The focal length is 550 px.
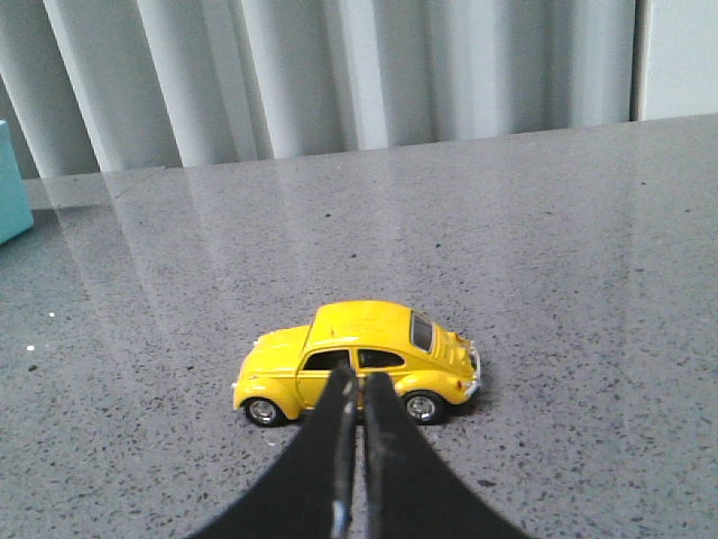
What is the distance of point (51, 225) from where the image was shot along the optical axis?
551mm

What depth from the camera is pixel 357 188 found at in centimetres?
52.5

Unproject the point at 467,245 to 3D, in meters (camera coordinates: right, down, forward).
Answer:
(0.071, -0.008, 0.375)

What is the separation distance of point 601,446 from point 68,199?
0.619m

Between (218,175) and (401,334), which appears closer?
(401,334)

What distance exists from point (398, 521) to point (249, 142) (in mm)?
671

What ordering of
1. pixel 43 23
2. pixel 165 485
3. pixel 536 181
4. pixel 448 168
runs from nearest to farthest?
pixel 165 485 < pixel 536 181 < pixel 448 168 < pixel 43 23

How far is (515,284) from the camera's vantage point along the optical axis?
31.7 centimetres

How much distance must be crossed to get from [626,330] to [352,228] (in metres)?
0.223

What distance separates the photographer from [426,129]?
0.656 m

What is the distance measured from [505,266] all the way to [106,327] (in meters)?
0.250

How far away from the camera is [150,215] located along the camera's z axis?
53.7cm

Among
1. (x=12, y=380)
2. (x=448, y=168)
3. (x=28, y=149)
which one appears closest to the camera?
(x=12, y=380)

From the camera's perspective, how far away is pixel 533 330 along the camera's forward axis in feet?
0.903

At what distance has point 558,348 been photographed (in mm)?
259

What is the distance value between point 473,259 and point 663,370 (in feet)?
0.456

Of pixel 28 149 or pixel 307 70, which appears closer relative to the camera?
pixel 307 70

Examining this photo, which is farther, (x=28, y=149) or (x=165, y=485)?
(x=28, y=149)

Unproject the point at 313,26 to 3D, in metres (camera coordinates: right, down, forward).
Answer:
(-0.056, -0.259, 0.621)

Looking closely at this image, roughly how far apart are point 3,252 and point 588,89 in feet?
1.983

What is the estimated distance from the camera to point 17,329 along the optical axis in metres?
0.358

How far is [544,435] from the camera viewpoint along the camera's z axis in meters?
0.212

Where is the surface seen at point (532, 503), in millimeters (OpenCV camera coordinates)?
(57, 83, 186)
